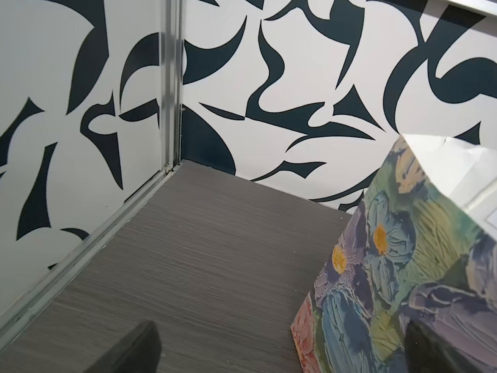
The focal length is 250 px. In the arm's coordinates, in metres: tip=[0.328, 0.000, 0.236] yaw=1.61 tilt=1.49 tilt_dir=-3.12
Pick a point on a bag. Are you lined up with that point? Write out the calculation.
Bag: pixel (396, 268)
Going straight down, the gripper lands: below the image
Offset right in the image ~ 0.082 m
Offset up in the image ~ 0.061 m
Image right, in the arm's axes = (cos(yaw), sin(yaw)) = (cos(1.61), sin(1.61)) = (-0.039, 0.999)
Image up, in the arm's axes = (-sin(yaw), cos(yaw)) = (-0.999, -0.039)
Move = offset right * image right + offset up * image up = 0.082 * (-0.039, 0.999) + 0.061 * (-0.999, -0.039) = (-0.064, 0.080) m
New position = tip + move = (0.328, 0.000) + (-0.064, 0.080) = (0.264, 0.080) m
Distance to move = sqrt((-0.064)**2 + 0.080**2) = 0.102 m
Lined up (within 0.02 m)? 0.102 >= 0.02, so no
